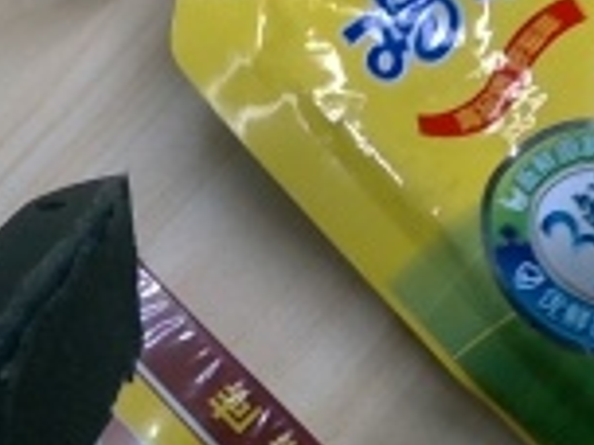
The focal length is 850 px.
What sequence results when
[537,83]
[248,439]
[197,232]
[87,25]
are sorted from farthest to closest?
[87,25] > [197,232] > [537,83] > [248,439]

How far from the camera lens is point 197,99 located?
18.2 cm

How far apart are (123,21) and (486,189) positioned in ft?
0.308

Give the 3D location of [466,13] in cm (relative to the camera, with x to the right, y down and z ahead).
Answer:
(3.1, -3.8, 15.2)

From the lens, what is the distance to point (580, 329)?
0.136 m

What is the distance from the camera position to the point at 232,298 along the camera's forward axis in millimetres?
162

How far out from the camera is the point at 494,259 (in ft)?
0.463

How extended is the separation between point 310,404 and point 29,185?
0.071 m

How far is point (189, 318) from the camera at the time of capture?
0.445 feet

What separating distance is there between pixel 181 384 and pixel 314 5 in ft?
0.240

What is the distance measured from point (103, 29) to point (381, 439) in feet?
0.351

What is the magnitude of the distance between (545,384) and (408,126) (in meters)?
0.050

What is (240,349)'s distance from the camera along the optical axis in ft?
0.519

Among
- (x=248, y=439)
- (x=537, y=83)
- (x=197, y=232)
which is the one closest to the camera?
(x=248, y=439)

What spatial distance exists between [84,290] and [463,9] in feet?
0.324

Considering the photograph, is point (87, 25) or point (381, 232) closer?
point (381, 232)

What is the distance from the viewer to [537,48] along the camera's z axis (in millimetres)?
149

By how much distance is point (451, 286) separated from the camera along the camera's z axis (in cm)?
14.4

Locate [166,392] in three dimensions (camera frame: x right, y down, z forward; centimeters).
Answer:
(-1.9, 2.5, 13.0)

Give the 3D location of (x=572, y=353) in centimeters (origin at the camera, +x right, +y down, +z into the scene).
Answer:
(4.5, 2.1, 13.6)

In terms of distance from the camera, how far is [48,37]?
0.619 feet

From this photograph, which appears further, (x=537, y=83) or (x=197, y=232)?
(x=197, y=232)

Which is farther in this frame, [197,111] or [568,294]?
[197,111]
